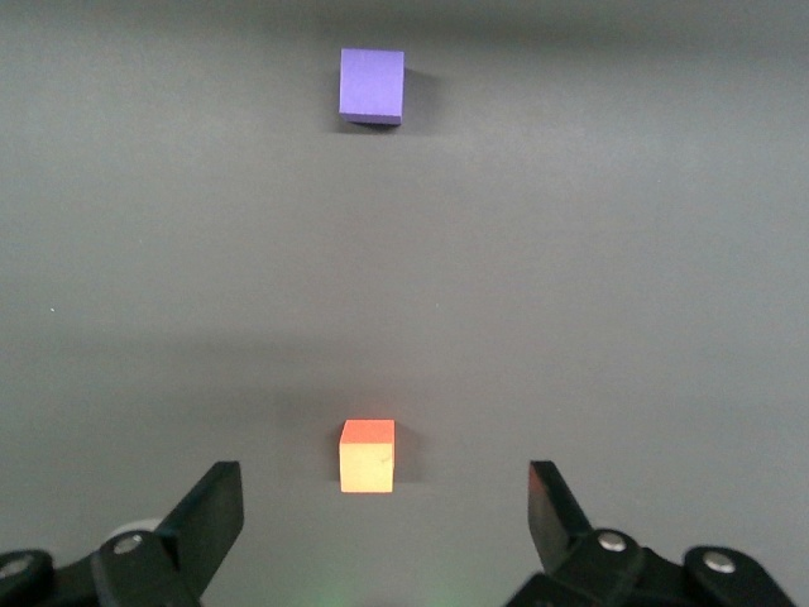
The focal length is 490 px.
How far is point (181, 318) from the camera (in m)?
0.588
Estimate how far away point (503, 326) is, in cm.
59.1
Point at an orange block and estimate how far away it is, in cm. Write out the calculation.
Position in the image: (367, 441)
Opposite edges: (367, 420), (367, 492)
Size in the image = 492 - 420 = 72 px
Real size ~ 8.4 cm
Distance = focal length * real size / size in the image = 490 * 8.4 / 72 = 57.2 cm
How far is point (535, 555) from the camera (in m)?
0.660
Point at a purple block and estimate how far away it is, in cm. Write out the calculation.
Position in the image: (372, 75)
Opposite edges: (341, 85), (403, 88)
Size in the image = sqrt((403 - 341)**2 + (88 - 85)**2) = 62 px
Real size ~ 6.1 cm
Distance = focal length * real size / size in the image = 490 * 6.1 / 62 = 48.2 cm
